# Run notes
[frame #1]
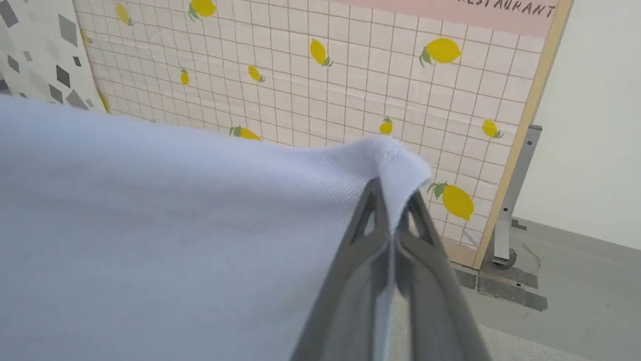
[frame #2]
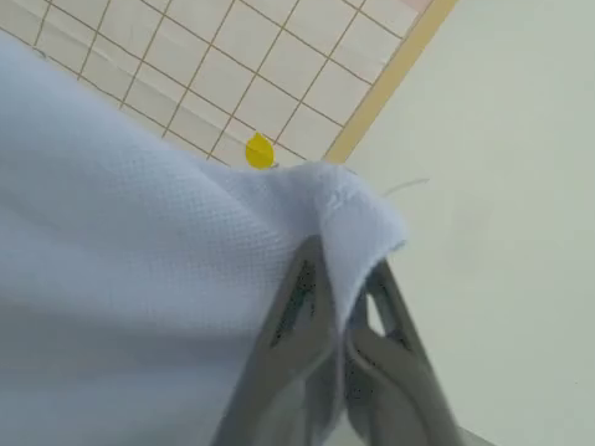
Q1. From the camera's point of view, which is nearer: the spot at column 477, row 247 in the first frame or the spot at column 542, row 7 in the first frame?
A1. Looks like the spot at column 542, row 7 in the first frame.

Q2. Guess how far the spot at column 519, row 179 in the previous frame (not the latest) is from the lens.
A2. 91.3cm, roughly.

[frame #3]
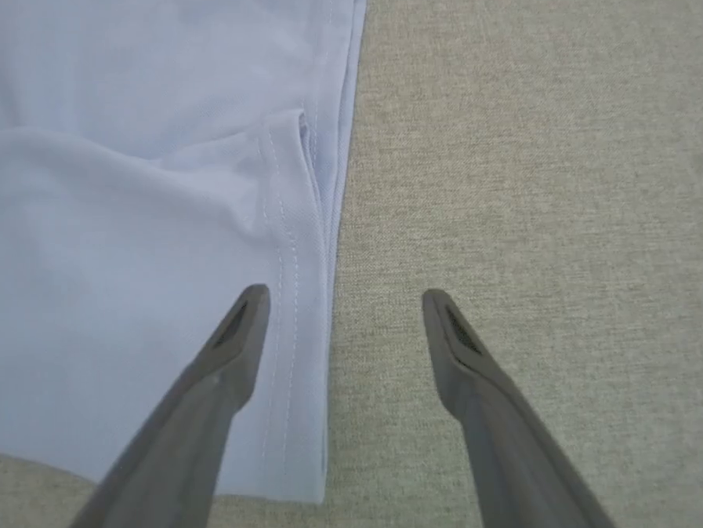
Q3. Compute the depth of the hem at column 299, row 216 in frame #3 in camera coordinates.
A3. It's 14.0cm away.

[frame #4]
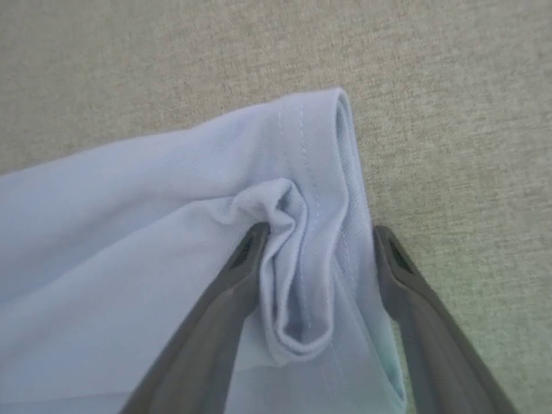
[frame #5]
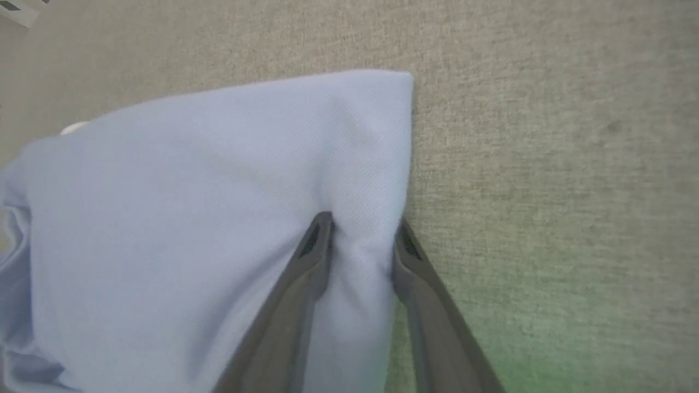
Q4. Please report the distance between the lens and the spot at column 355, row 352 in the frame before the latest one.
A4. It's about 9.0cm away.

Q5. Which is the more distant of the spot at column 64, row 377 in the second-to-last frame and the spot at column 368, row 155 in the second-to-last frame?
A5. The spot at column 64, row 377 in the second-to-last frame, by depth.

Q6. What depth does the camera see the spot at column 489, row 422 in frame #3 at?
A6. Approximately 7.6cm.

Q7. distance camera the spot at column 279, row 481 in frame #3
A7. Estimated at 12.5cm.

